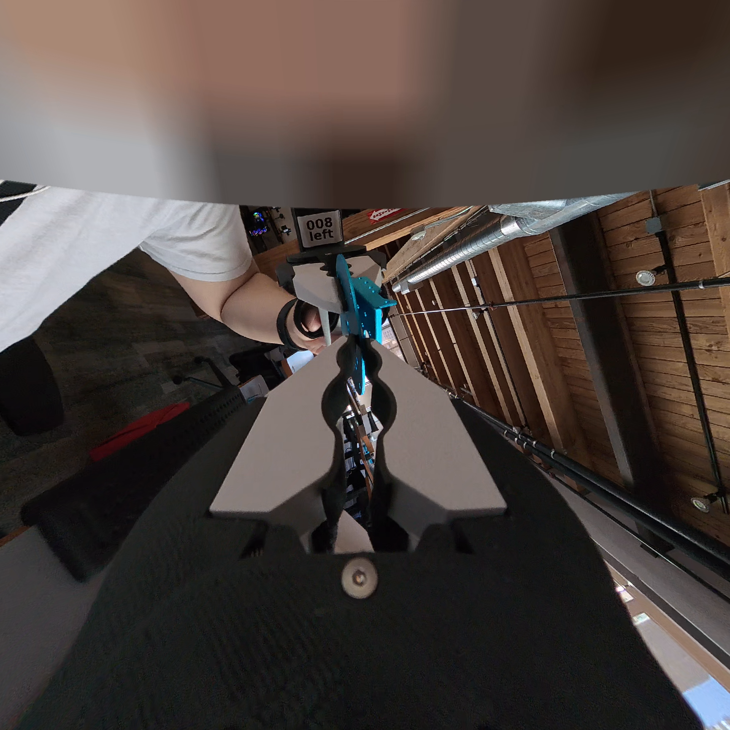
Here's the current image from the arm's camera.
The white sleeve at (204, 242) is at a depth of 36.4cm.
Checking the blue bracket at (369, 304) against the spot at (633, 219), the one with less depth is the blue bracket at (369, 304).
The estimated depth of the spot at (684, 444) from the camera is 271.2cm.
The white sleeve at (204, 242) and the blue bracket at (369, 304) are 30.6cm apart.
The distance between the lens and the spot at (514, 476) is 7.1cm.
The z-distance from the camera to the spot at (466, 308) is 466.5cm.
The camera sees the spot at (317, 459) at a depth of 7.5cm.
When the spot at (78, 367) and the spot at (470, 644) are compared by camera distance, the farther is the spot at (78, 367).
